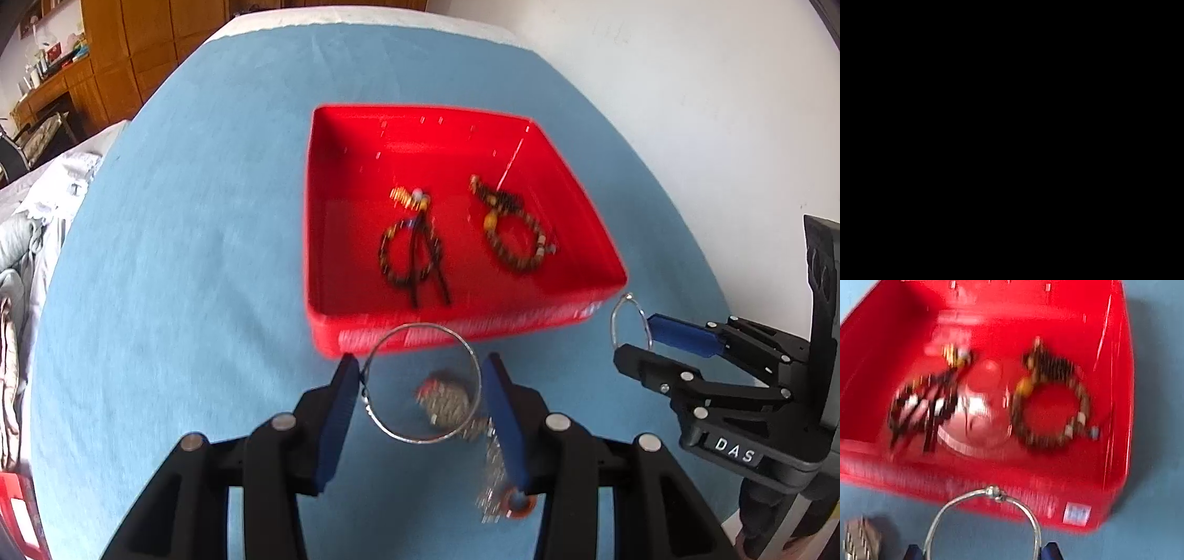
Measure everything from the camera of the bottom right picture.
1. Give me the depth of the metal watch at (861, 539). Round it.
Around 0.20 m.
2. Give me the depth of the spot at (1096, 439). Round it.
Around 0.25 m.
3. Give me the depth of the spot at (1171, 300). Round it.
Around 0.39 m.
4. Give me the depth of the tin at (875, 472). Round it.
Around 0.21 m.
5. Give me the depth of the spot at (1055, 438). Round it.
Around 0.25 m.
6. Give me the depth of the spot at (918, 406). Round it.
Around 0.28 m.
